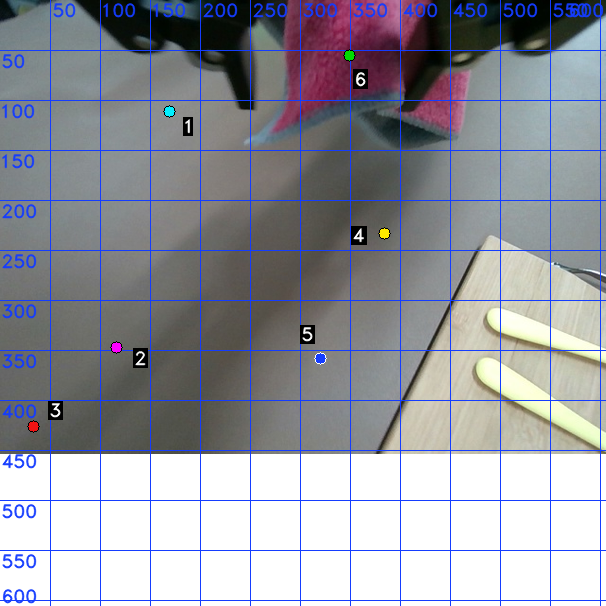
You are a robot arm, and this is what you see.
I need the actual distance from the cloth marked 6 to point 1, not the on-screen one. Estimated: 41.9cm.
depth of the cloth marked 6 I'd estimate 14.1cm.
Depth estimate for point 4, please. Point 4 sits about 38.0cm away.
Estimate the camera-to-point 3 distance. About 27.1cm from the camera.
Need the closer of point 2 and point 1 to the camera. Point 2 is nearer.
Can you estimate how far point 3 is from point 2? It's about 7.4cm.
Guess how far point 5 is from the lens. That's 30.3cm.
